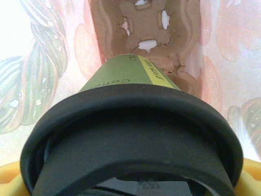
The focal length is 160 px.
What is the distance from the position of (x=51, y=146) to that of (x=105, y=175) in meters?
0.032

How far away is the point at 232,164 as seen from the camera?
7.1 cm

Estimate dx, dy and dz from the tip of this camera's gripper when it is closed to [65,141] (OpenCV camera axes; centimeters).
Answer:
(-2.6, -1.9, -3.2)

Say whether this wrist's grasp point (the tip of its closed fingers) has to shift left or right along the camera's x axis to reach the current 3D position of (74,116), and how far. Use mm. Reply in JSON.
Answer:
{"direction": "left", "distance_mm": 21}

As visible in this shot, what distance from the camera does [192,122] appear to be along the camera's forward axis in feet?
0.216

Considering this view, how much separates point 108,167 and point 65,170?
0.052 feet

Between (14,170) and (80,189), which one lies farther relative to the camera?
(14,170)

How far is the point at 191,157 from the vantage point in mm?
52

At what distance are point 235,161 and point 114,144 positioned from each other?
0.055 m

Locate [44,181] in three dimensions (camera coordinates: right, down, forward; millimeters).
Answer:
(-29, 29, 55)

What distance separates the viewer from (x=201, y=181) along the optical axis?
5.1cm

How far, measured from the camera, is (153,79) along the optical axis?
0.273 ft

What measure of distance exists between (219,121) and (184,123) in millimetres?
14

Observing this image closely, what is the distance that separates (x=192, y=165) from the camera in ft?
0.164

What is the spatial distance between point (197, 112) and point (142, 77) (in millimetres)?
34

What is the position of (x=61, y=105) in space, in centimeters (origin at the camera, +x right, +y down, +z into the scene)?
(-2.6, 0.3, 6.1)

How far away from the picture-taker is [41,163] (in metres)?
0.072

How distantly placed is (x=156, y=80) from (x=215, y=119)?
0.033 metres

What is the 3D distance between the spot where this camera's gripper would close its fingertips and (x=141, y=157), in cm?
4.9

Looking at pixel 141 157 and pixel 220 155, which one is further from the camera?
pixel 220 155

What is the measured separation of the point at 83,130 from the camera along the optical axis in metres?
0.059

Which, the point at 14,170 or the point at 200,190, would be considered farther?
the point at 14,170

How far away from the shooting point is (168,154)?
0.049m

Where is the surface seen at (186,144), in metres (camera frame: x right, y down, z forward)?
(0.020, 0.016, 0.055)
